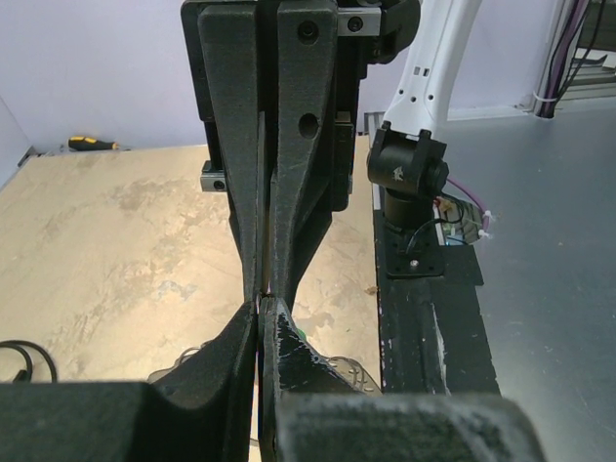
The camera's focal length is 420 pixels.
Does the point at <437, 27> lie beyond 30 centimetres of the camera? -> Yes
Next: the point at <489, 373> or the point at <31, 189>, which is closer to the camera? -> The point at <489, 373>
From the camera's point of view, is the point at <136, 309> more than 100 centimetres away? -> No
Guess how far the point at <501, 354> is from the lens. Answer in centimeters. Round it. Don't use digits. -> Forty-four centimetres
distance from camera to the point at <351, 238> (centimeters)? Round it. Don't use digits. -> Fifty-nine centimetres
